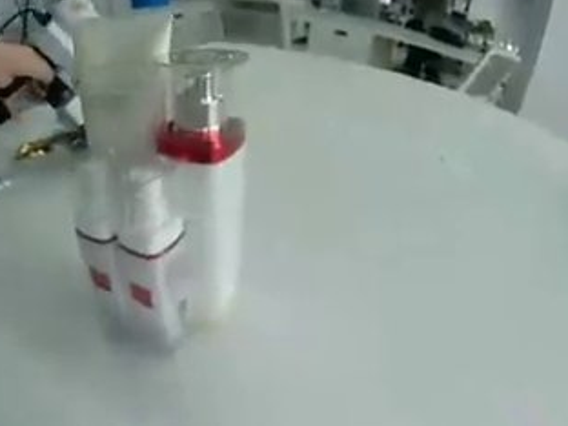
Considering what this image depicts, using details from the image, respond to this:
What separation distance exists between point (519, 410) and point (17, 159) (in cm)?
61.2

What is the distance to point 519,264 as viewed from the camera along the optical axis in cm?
34.2

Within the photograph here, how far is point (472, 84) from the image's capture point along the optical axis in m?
1.568

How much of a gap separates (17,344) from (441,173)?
0.499 meters

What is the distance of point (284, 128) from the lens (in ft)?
1.779

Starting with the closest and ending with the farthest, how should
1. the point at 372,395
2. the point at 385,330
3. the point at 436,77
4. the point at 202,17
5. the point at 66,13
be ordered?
the point at 372,395, the point at 385,330, the point at 66,13, the point at 202,17, the point at 436,77

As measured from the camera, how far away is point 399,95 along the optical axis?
2.654 ft

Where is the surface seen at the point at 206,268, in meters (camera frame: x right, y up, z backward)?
(-0.043, -0.030, -0.210)

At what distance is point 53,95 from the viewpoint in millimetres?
364

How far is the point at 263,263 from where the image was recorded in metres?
0.300

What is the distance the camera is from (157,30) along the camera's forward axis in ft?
0.540

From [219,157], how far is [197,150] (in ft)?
0.035

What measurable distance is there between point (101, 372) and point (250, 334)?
100 millimetres

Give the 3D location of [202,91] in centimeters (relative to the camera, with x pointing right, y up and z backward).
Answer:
(-3.6, 5.6, -16.8)

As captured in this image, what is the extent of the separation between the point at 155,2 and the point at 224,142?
3097 millimetres

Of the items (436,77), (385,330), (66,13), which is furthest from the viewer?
(436,77)

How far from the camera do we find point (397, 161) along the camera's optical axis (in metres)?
0.496

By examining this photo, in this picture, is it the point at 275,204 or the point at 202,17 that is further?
the point at 202,17

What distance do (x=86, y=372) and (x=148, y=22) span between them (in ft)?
0.656

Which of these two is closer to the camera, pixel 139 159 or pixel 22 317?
pixel 139 159

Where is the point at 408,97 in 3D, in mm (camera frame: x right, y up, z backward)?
(271, 267, -809)

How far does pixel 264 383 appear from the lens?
21.1cm

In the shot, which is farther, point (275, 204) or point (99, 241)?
point (275, 204)
